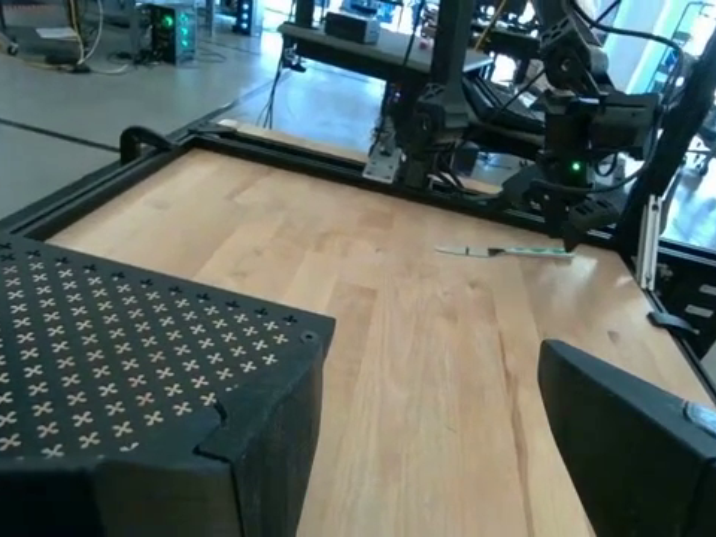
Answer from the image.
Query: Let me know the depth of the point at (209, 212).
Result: about 63.3 cm
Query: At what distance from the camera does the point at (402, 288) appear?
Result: about 56.5 cm
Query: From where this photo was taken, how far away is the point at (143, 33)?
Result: about 469.8 cm
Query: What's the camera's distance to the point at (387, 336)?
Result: about 48.4 cm
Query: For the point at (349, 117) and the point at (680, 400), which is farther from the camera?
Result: the point at (349, 117)
